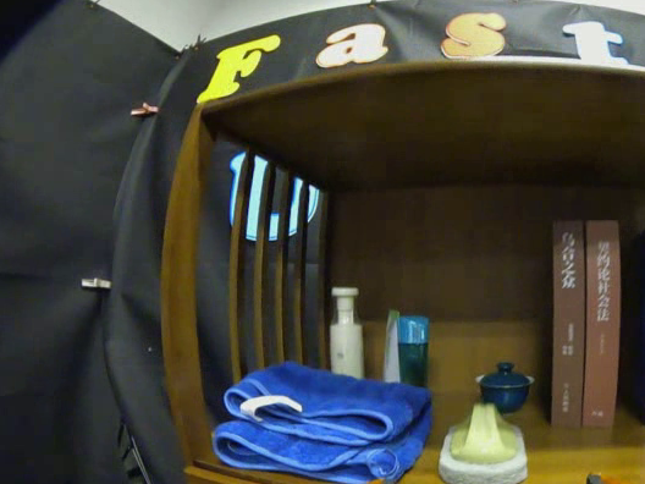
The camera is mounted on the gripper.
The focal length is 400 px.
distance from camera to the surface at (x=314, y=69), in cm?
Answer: 121.0
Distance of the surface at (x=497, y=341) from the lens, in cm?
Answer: 53.8
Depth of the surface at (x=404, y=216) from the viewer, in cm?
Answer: 64.3
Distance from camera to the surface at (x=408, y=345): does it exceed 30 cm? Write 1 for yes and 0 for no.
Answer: 1
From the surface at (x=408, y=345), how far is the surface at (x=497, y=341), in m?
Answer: 0.173
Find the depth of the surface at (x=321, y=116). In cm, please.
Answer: 40.4
